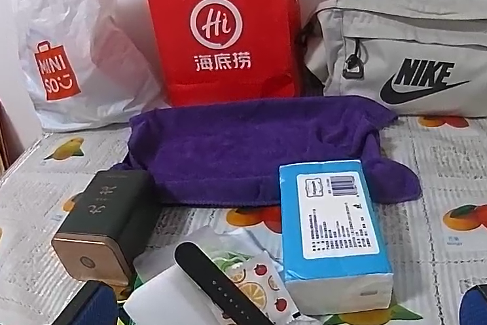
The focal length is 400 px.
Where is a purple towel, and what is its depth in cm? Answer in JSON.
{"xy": [255, 150], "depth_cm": 56.7}
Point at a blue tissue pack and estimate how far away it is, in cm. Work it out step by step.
Position in the image: (334, 232)
Endpoints: (281, 242), (381, 233)
Size in pixels = sqrt((381 - 281)^2 + (242 - 233)^2) = 100 px
True size: about 8.8 cm
Depth = focal length * true size / size in pixels = 400 * 8.8 / 100 = 35.2 cm
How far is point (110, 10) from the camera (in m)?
0.577
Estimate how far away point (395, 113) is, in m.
0.603
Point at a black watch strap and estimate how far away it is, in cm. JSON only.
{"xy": [235, 304], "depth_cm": 29.1}
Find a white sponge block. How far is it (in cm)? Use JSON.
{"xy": [180, 324], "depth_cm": 26.9}
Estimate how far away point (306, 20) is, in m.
0.697
